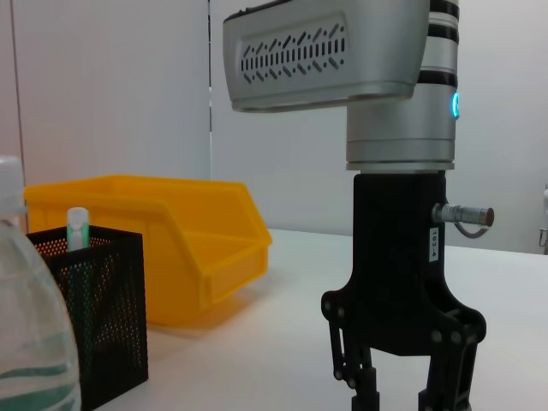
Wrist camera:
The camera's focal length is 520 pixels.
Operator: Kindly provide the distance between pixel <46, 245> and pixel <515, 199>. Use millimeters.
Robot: 2163 mm.
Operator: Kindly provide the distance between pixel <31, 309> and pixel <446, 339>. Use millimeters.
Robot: 164 mm.
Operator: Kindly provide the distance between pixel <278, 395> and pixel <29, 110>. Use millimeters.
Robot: 406 mm.
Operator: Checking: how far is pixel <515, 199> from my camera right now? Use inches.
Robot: 86.1 in.
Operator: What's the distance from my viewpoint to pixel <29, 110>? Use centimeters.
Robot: 56.6 cm.
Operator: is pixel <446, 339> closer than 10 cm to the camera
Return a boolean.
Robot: False
